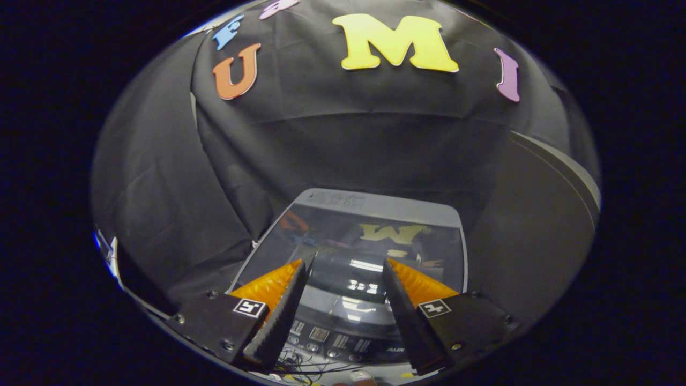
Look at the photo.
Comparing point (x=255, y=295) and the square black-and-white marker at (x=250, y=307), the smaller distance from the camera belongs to the square black-and-white marker at (x=250, y=307).
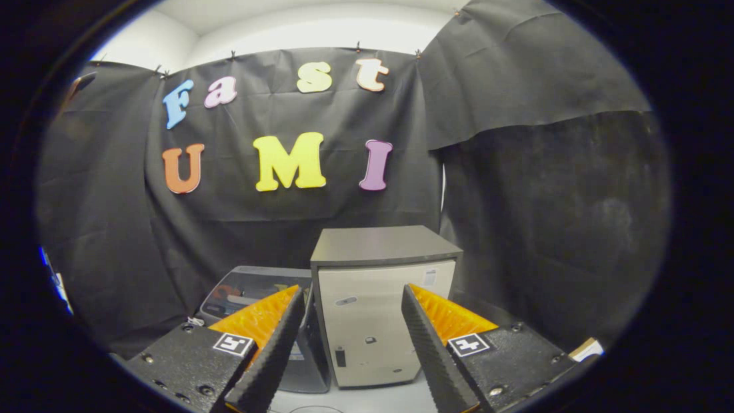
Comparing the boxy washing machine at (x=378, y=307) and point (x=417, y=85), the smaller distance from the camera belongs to the boxy washing machine at (x=378, y=307).
